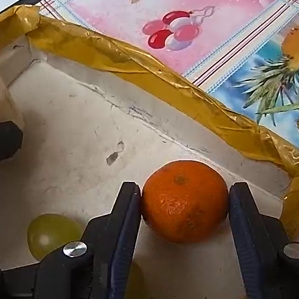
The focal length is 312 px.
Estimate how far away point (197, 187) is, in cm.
11.0
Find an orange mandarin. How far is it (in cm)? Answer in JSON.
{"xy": [185, 201], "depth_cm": 10.7}
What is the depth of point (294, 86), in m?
0.183
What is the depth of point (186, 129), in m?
0.146
